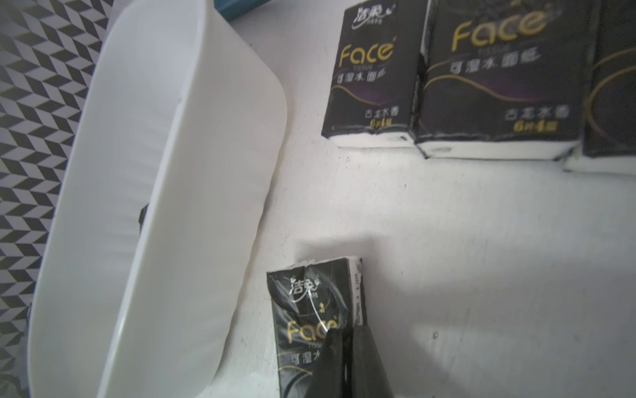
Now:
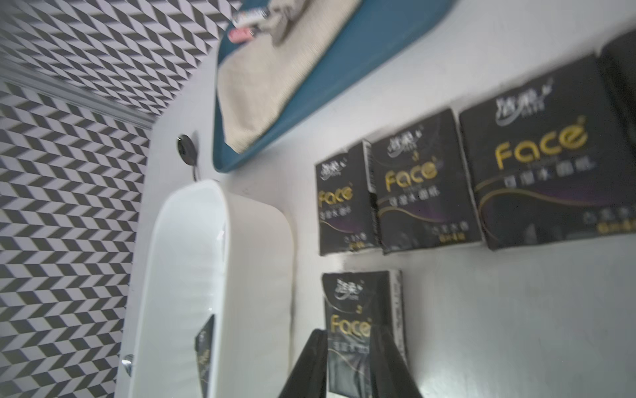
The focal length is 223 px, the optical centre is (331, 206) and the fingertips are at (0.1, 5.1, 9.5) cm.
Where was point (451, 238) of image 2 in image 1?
[534, 127]
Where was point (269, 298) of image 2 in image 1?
[241, 176]
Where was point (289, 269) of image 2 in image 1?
[274, 156]
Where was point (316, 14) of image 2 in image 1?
out of view
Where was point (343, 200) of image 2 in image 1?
[376, 60]
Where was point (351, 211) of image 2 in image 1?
[385, 76]
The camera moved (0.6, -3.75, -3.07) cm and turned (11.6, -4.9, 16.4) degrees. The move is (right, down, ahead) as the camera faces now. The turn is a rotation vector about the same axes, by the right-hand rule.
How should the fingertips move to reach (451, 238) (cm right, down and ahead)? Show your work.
In image 1: (534, 127)
Lens distortion: small
Corrected for the turn = (534, 127) rotated by (-11.6, 4.9, -16.4) degrees = (529, 115)
Disparity in y = 115 - 238 = -123 px
Pixels from centre = 115 - 206 = -91 px
Depth = (focal length * move down - pixels from centre * move ahead) / disparity = (223 * (-3.75) - (-91) * (-3.07)) / (-123) = (-836.25 - 279.37) / (-123) = -1115.62 / (-123) = 9.1 cm
Right of the camera = (x - centre x) * depth / focal length = (451 - 331) * 9.1 / 223 = 4.9 cm
Down from the camera = (y - centre y) * depth / focal length = (238 - 206) * 9.1 / 223 = 1.3 cm
Offset = (right, down, depth) - fingertips = (4.9, 1.3, 9.1) - (0.1, 5.1, 9.5) = (4.8, -3.8, -0.4) cm
Between the fingers? no
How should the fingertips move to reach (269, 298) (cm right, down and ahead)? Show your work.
In image 1: (241, 176)
Lens distortion: small, but non-square pixels can throw off triangulation
Depth by eye ~ 15.1 cm
Right of the camera ~ -4.2 cm
Down from the camera ~ 5.8 cm
Offset = (right, down, depth) - fingertips = (-4.2, 5.8, 15.1) - (0.1, 5.1, 9.5) = (-4.3, 0.7, 5.6) cm
Between the fingers? no
